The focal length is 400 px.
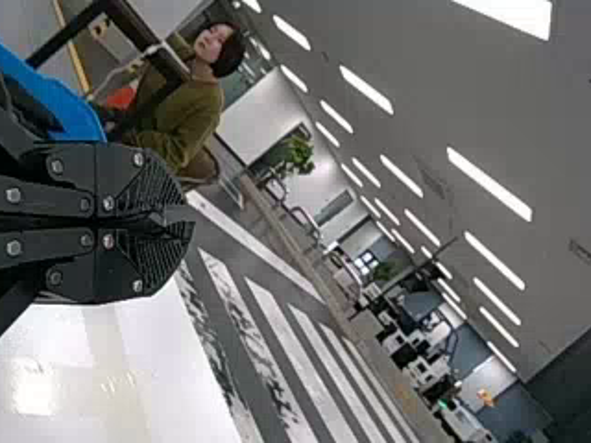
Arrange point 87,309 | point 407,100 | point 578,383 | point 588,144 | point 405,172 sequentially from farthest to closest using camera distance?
point 405,172
point 407,100
point 588,144
point 578,383
point 87,309

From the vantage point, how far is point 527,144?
3303 millimetres

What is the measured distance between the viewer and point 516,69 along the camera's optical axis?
108.89 inches

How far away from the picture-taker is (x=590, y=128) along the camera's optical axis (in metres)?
2.531

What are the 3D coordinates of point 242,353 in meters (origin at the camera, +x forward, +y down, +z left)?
(2.696, 0.883, 0.349)

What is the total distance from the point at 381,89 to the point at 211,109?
3967mm

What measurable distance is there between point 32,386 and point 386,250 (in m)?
7.923

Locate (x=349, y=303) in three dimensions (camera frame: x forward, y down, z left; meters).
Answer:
(7.551, 1.553, -1.033)

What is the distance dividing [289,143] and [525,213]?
4.570m

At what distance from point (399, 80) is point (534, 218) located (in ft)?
7.002

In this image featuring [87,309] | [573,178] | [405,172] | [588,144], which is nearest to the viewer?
[87,309]

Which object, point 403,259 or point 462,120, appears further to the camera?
point 403,259

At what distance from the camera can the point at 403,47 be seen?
400.1 cm

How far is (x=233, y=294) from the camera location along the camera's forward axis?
3402 millimetres

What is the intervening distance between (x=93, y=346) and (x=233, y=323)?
261.0 centimetres

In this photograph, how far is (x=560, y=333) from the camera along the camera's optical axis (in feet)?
19.711

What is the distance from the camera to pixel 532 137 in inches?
124.01

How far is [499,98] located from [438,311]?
7.253 meters

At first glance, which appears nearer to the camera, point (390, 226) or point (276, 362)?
point (276, 362)

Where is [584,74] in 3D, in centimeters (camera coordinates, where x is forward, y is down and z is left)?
(227.0, -86.8, -170.5)

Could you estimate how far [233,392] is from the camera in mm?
2248

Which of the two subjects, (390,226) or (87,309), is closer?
(87,309)

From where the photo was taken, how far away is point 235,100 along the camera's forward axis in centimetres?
732.4
